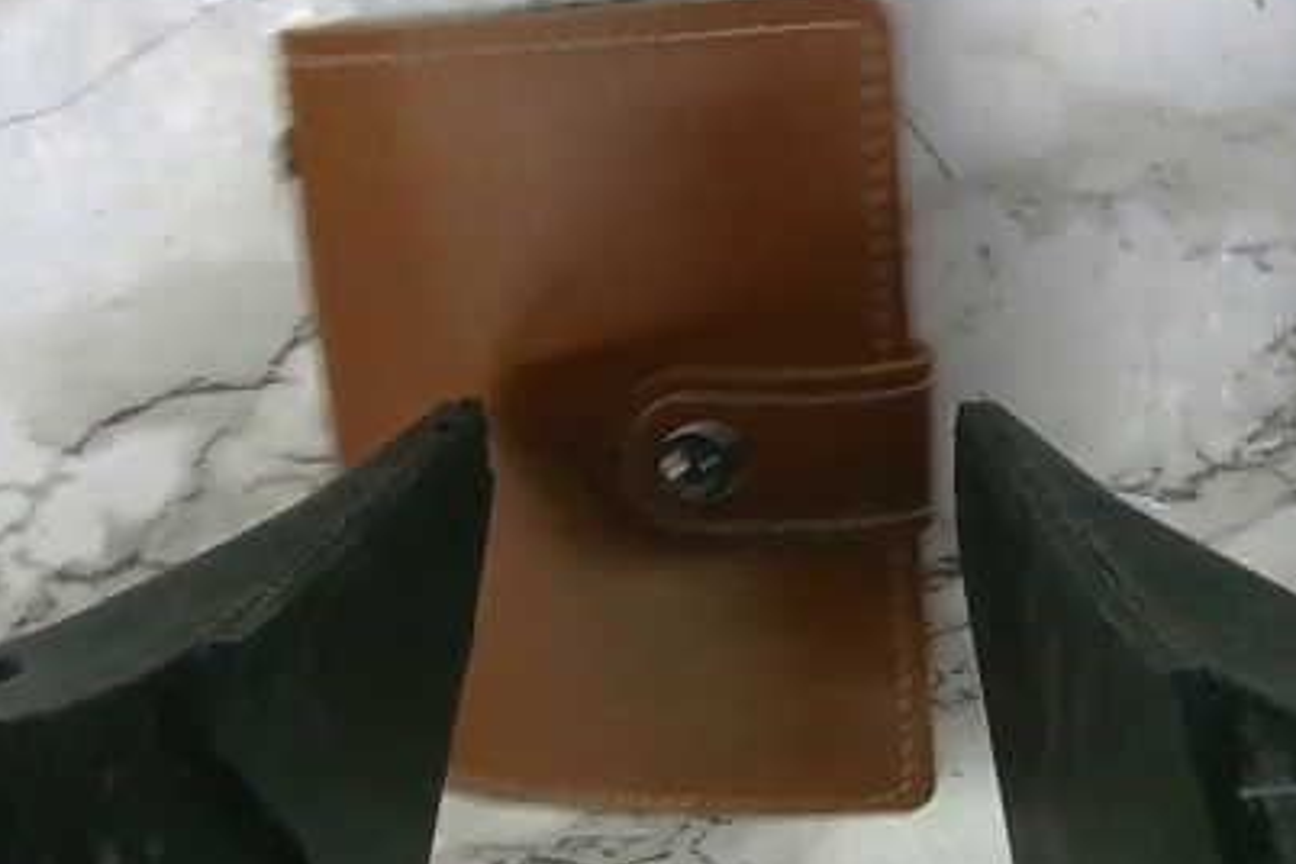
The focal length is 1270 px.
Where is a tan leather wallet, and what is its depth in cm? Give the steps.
Location: (610, 220)
Opposite edges: (591, 9), (648, 806)
Apparent size = √((648 − 591)² + (806 − 9)²) = 799 px
Real size ≈ 10.1 cm
Distance from the camera = focal length × real size / apparent size = 1270 × 10.1 / 799 = 16.1 cm
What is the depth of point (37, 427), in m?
0.187
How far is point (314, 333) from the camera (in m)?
0.179
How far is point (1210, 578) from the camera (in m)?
0.091
